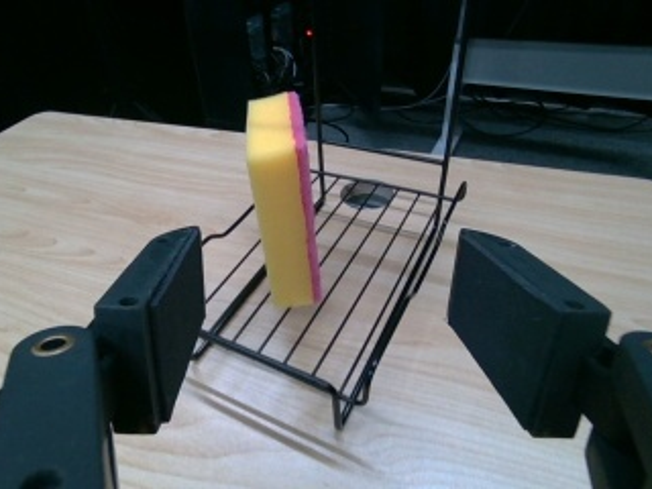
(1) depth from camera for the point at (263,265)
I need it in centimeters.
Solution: Roughly 36 centimeters.
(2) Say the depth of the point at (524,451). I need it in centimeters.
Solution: Roughly 24 centimeters.
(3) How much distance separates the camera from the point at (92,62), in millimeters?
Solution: Roughly 1300 millimeters.
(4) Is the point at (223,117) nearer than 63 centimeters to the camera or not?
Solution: No.
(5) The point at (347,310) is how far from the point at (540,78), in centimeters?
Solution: Roughly 145 centimeters.
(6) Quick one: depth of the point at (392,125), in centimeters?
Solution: Roughly 184 centimeters.
